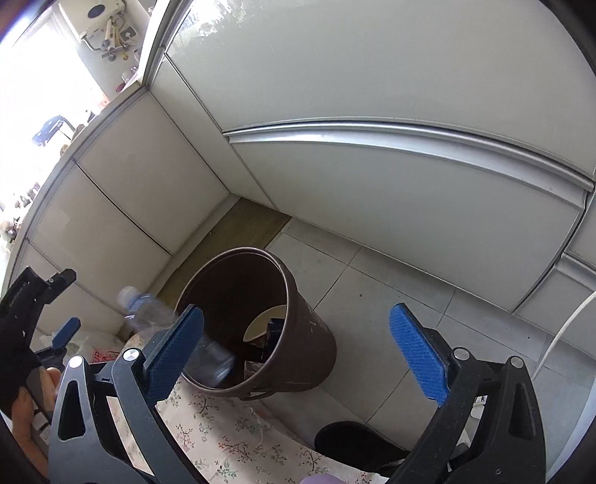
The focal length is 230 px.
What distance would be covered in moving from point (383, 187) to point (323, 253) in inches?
15.25

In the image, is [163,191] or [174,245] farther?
[174,245]

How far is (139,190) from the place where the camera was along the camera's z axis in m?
0.75

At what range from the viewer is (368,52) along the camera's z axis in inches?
6.34

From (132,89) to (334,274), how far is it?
1003 millimetres

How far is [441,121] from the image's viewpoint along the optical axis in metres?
0.17

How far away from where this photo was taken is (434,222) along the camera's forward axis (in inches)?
11.78

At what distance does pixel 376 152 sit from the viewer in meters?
0.28

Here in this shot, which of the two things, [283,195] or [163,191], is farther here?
[163,191]

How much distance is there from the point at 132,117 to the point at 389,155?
0.92 m

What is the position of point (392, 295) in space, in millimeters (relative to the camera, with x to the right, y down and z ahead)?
(229, 127, 521)

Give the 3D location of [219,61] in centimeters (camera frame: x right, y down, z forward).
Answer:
(-14.2, -32.7, 29.9)

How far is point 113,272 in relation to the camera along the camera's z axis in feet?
2.49

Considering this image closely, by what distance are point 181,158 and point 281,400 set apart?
937 mm

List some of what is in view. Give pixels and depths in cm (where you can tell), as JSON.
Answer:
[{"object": "dark shoe", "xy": [354, 443]}, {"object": "bin", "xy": [308, 334], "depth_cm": 34.6}]

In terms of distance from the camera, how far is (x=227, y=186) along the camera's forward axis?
1.00 meters

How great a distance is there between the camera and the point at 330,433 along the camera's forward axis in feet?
1.11

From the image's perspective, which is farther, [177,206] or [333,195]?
[177,206]
